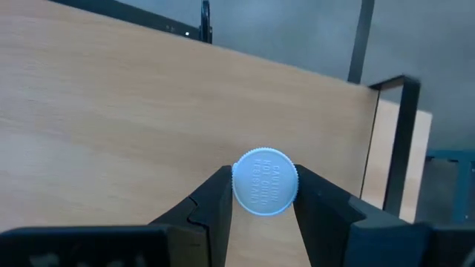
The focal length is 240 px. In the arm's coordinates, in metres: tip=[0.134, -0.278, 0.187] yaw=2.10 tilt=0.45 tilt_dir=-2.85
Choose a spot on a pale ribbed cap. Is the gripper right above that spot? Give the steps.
Pale ribbed cap: at (265, 182)
Where the gripper would land: (265, 174)
Gap right in the image ≈ -0.003 m
Gap up in the image ≈ -0.002 m
Image right, in the arm's axes = (cos(yaw), sin(yaw)) = (cos(2.10), sin(2.10)) = (-0.505, 0.863)
Image up, in the arm's axes = (-sin(yaw), cos(yaw)) = (-0.863, -0.505)
Move = gap right × image right + gap up × image up = -0.003 × (-0.505, 0.863) + (-0.002) × (-0.863, -0.505) = (0.003, -0.002) m
New position = tip + move = (0.134, -0.278) + (0.003, -0.002) = (0.137, -0.280) m
Distance to move = √(0.003² + (-0.002)²) = 0.004 m
Lined up (within 0.02 m)? 0.004 < 0.02, so yes
